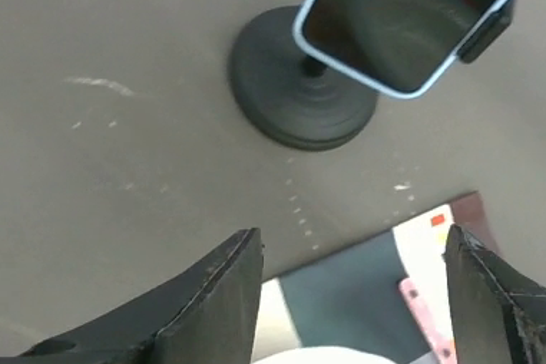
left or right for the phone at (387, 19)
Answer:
right
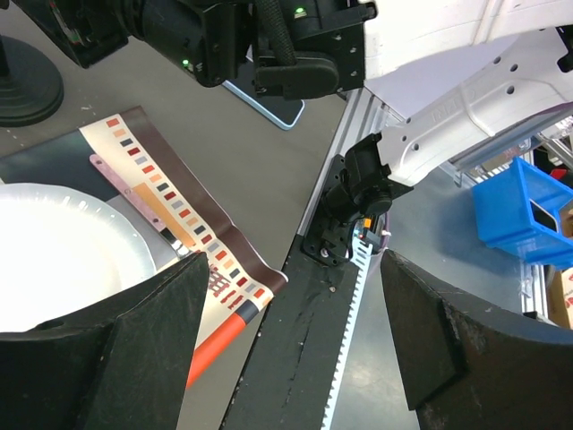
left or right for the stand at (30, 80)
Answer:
left
